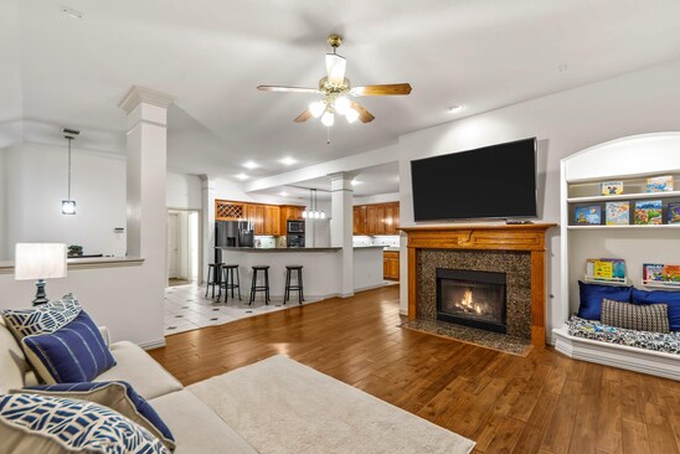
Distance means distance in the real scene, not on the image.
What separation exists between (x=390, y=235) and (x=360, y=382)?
24.1 feet

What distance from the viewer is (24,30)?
248cm

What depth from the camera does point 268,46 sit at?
8.59 feet

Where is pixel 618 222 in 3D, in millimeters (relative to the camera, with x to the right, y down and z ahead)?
(2889, -38, 3127)

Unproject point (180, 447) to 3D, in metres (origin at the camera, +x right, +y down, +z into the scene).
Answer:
(-0.61, 0.85, 1.18)

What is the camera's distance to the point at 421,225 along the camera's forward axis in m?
4.61

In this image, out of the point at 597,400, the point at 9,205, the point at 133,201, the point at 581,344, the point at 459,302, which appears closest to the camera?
the point at 597,400

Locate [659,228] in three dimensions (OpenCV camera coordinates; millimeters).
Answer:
(3202, 25, 3011)

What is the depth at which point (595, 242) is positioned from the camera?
3.37 metres

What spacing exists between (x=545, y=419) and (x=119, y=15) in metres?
4.20

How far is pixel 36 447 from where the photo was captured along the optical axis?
633 mm

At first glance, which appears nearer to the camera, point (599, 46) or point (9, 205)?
point (599, 46)

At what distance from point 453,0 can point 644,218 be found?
9.32 feet

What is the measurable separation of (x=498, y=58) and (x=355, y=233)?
7.74 metres

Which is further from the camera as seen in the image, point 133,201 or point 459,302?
point 459,302

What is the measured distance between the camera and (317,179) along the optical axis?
6.99 m

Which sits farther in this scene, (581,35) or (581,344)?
(581,344)

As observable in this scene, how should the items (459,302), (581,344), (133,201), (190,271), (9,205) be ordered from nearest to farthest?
1. (581,344)
2. (133,201)
3. (459,302)
4. (9,205)
5. (190,271)

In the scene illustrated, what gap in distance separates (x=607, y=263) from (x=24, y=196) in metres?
8.43

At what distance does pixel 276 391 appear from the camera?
2.49 metres

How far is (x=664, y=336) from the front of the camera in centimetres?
273

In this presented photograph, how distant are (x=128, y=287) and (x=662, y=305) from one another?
5.43 metres

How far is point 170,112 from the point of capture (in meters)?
4.03
